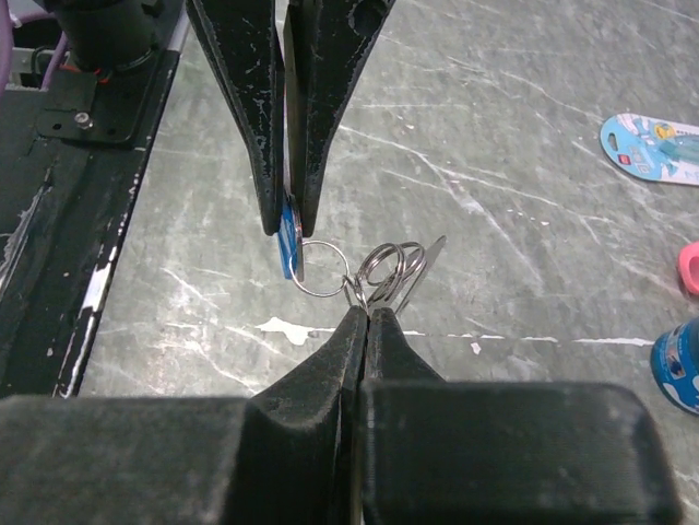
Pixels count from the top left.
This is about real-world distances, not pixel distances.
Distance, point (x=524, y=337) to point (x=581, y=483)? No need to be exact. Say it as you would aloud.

thirty-three centimetres

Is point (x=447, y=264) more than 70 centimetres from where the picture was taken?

no

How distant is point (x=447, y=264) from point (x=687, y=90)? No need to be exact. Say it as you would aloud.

thirty-five centimetres

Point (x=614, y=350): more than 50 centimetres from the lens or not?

no

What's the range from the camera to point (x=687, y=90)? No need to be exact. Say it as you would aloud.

forty-seven centimetres

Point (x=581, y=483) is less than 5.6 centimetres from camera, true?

yes

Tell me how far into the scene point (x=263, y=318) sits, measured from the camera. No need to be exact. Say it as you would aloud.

thirty-three centimetres

